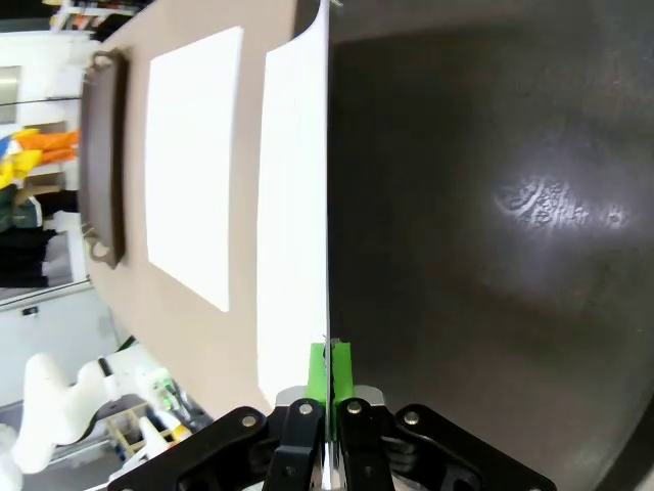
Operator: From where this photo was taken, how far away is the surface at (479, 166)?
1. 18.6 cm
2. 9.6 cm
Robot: 1. 18.6 cm
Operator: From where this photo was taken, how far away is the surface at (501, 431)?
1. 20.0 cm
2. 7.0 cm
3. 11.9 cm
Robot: 1. 20.0 cm
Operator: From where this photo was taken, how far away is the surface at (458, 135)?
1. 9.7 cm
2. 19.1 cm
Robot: 2. 19.1 cm
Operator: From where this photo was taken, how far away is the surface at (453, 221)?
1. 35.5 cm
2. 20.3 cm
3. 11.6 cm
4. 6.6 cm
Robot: 2. 20.3 cm
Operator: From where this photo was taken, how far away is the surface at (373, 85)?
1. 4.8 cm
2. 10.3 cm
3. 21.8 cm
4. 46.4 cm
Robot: 3. 21.8 cm
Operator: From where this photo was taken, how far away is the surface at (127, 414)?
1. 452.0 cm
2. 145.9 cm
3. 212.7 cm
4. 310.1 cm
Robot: 4. 310.1 cm
